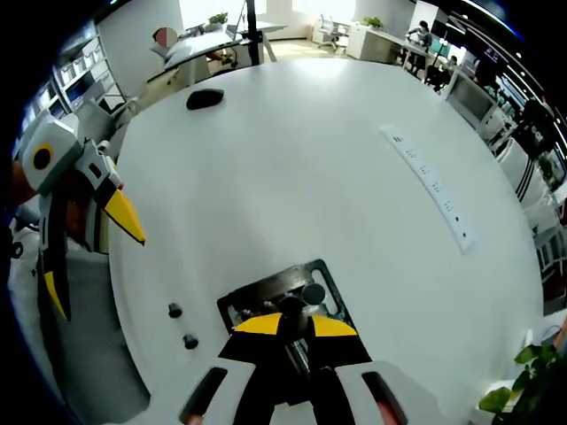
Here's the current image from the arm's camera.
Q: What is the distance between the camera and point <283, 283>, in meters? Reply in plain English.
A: In camera coordinates, point <283, 283> has a depth of 0.171 meters.
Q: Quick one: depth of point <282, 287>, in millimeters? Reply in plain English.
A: Relative to the camera, point <282, 287> sits at a depth of 170 millimeters.
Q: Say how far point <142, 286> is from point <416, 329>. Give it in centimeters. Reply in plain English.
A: A straight line from point <142, 286> to point <416, 329> would be 39.5 centimeters long.
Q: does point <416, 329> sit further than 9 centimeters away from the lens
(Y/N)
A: Y
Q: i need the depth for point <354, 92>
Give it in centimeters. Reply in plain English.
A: From the viewpoint of this photo, point <354, 92> is 38.2 centimeters away.
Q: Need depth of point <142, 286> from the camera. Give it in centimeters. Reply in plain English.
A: In this image, the depth of point <142, 286> is roughly 19.8 centimeters.
